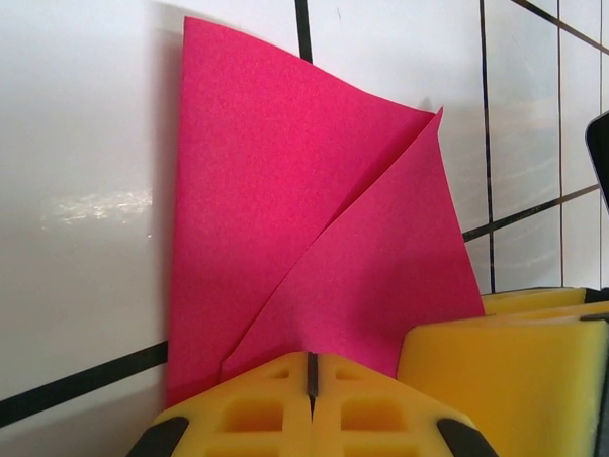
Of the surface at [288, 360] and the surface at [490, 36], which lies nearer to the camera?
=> The surface at [288, 360].
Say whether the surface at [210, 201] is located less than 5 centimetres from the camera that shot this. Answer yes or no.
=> No.
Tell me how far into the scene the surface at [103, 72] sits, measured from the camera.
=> ~7 centimetres.
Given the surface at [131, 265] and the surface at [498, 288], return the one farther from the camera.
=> The surface at [498, 288].
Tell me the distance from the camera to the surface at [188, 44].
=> ~7 centimetres.
